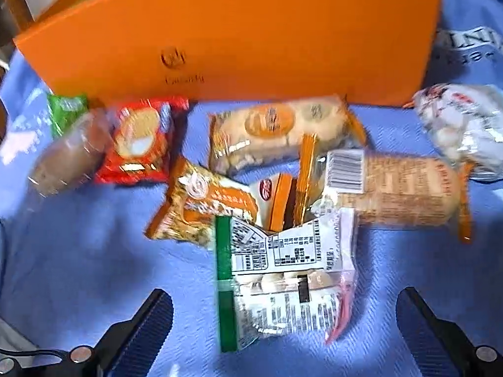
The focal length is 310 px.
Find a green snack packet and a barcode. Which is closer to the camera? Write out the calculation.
Green snack packet: at (65, 109), depth ≈ 21.3 cm
Barcode: at (345, 165), depth ≈ 16.5 cm
Depths: 16.5 < 21.3
Answer: barcode
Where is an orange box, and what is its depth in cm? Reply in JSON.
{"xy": [282, 4], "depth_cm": 14.4}
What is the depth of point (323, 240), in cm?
14.4
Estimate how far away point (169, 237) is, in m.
0.165
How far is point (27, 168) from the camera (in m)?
0.244
